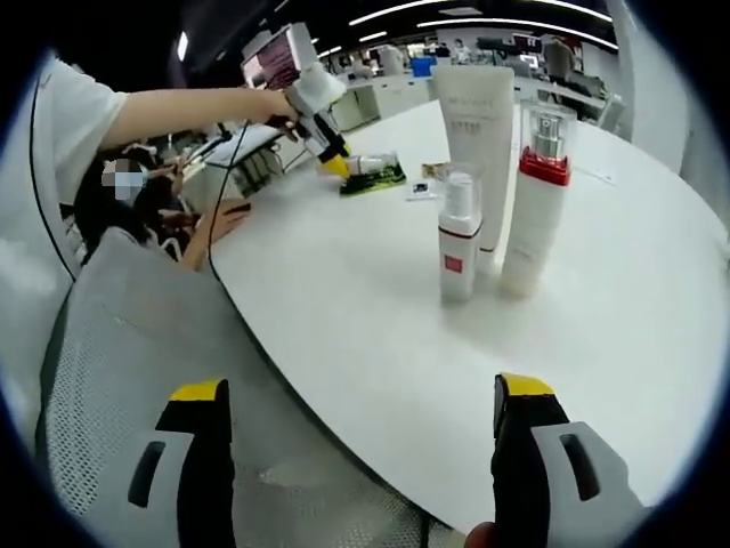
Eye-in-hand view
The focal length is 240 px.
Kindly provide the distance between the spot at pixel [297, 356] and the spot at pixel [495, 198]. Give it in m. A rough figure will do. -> Roughly 0.22 meters in a straight line.
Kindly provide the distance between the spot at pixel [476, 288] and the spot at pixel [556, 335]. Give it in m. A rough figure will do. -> Roughly 0.09 meters in a straight line.
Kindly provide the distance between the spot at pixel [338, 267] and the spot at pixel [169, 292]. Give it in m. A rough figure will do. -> Roughly 0.23 meters in a straight line.
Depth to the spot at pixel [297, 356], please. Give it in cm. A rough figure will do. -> Depth: 22 centimeters.
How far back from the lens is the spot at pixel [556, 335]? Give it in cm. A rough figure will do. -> Roughly 16 centimeters from the viewpoint.
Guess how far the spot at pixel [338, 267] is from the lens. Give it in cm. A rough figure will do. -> 29 centimeters, roughly.
